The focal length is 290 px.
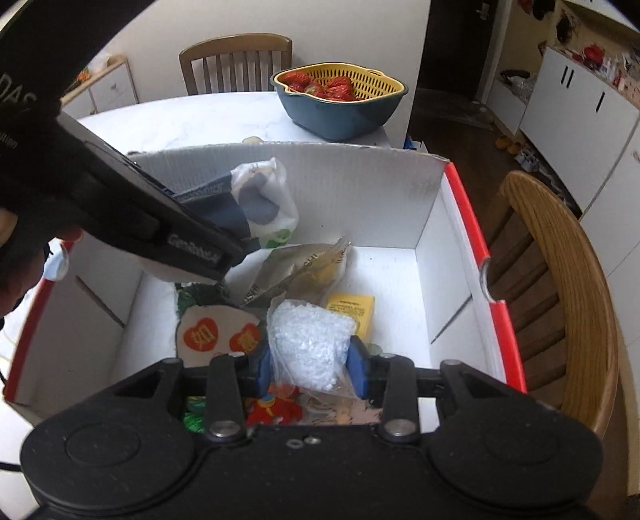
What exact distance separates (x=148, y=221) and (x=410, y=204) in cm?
21.0

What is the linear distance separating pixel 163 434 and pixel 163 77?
4.857 ft

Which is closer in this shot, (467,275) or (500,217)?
(467,275)

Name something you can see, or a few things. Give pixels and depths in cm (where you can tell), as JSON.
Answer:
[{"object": "printed red-and-white bag", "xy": [216, 336], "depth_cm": 17.1}, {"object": "yellow packet", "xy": [354, 312]}, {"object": "silver foil pouch", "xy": [296, 268]}]

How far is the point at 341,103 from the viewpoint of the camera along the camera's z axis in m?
0.319

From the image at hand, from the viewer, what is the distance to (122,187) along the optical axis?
0.072m

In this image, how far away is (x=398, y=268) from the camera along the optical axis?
27.3 centimetres

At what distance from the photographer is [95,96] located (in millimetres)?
781

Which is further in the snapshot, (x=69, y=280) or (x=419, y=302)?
(x=419, y=302)

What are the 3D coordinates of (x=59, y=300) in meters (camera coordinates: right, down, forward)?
(-0.173, 0.019, 0.147)

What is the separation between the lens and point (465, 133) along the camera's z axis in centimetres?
195.6

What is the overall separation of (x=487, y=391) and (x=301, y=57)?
4.233ft

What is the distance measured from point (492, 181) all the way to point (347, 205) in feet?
6.132

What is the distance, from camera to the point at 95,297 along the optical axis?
0.624 feet

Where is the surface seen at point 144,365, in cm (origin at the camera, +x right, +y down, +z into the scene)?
(-14.2, 7.8, 21.4)

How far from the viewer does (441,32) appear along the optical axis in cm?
181.6

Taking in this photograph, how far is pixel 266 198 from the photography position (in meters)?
0.182

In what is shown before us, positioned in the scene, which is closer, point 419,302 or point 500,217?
point 419,302
